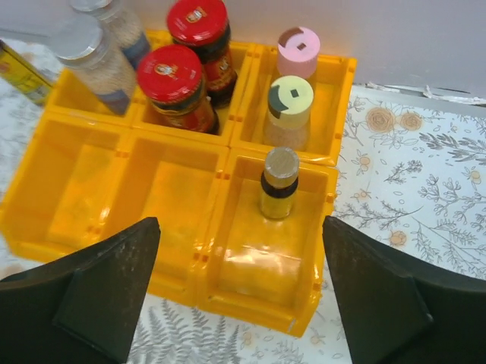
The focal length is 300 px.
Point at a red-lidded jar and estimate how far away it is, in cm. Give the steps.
Location: (169, 72)
Endpoints: (161, 47), (187, 129)
Apparent size = √((187 − 161)² + (129 − 47)²) = 86 px
Actual size ≈ 8.9 cm
Distance = focal length × actual size / apparent size = 300 × 8.9 / 86 = 31.0 cm
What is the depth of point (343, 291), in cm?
11.9
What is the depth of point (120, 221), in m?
0.35
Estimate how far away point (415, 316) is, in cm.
6.9
